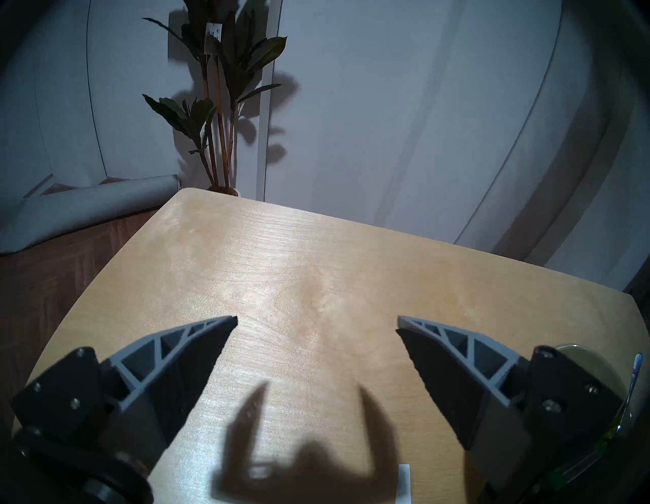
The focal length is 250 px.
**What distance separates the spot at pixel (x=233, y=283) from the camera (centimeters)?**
29.2 centimeters

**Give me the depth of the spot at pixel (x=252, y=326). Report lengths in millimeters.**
257 millimeters

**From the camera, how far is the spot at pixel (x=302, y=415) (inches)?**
8.0 inches

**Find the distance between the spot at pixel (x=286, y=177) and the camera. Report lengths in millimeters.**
1600 millimeters

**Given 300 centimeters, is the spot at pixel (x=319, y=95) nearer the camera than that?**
yes

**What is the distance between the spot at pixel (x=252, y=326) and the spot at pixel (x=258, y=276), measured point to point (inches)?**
2.8 inches

